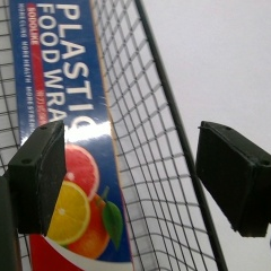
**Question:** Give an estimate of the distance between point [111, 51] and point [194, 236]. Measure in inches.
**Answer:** approx. 7.0 in

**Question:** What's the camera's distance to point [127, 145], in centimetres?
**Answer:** approx. 21.2 cm

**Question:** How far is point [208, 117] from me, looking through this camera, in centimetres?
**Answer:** approx. 24.0 cm

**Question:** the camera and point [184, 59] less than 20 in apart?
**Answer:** yes

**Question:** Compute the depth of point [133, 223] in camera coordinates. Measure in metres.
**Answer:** approx. 0.199 m

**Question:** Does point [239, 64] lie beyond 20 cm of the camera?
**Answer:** yes

